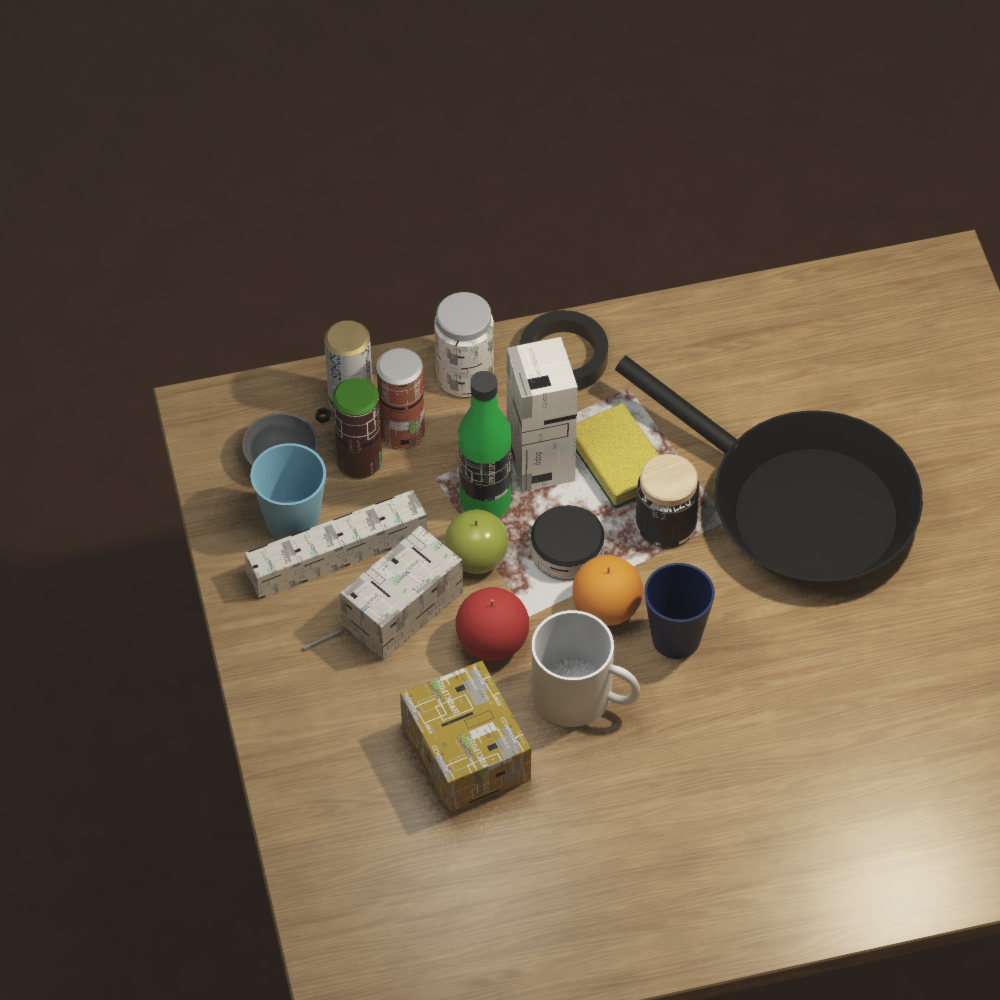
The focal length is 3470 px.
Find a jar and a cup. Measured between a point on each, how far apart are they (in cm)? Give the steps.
Jar: at (463, 341), depth ≈ 404.2 cm
Cup: at (289, 488), depth ≈ 402.8 cm
Difference in the image plane ≈ 26.5 cm
Depth difference = 404.2 - 402.8 = 1.4 cm
Straight-line distance = √(difference in the image plane² + depth difference²) = √(26.5² + 1.4²) = 26.5 cm
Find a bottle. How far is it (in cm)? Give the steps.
Position in the image: (485, 450)
Edges: (458, 444), (510, 444)
Size in pixels = 510 - 458 = 52 px
Physical size ≈ 5.9 cm
Depth = focal length · physical size / size in pixels = 3470 · 5.9 / 52 = 393.7 cm
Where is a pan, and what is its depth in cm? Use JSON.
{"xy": [806, 489], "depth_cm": 404.9}
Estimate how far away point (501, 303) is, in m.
5.28
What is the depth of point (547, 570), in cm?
397.5
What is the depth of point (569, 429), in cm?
397.2
